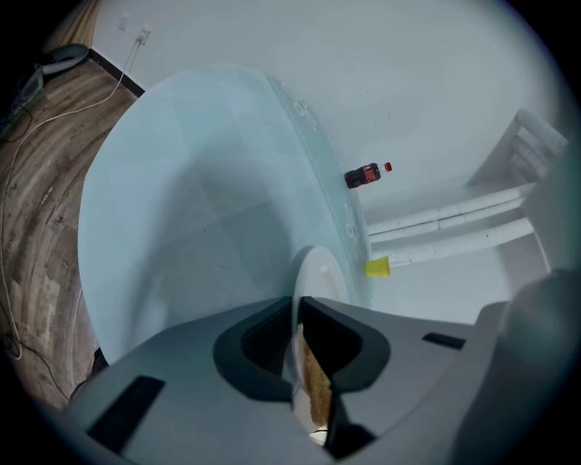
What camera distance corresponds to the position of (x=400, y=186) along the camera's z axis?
2.455 feet

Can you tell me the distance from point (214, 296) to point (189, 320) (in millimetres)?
17

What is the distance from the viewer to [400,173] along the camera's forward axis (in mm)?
674

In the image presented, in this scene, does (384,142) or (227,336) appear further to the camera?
(384,142)

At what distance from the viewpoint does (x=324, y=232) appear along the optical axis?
19.4 centimetres

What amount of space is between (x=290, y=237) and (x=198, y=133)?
0.364ft

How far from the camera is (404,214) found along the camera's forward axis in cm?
62.7

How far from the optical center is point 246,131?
0.351 ft

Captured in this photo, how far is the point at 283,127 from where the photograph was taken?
16.8 cm

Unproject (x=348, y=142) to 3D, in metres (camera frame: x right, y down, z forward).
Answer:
(0.284, -0.464, 0.598)

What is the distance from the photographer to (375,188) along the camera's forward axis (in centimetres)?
80.5

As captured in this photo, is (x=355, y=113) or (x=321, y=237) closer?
(x=321, y=237)

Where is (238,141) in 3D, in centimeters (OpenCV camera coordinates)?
(-4.5, -7.6, 9.7)

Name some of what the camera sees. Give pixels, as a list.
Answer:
- sponge (318,381)

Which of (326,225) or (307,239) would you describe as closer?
(307,239)

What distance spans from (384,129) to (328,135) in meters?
0.359

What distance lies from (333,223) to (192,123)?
227 mm

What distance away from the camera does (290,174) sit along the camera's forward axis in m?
0.151
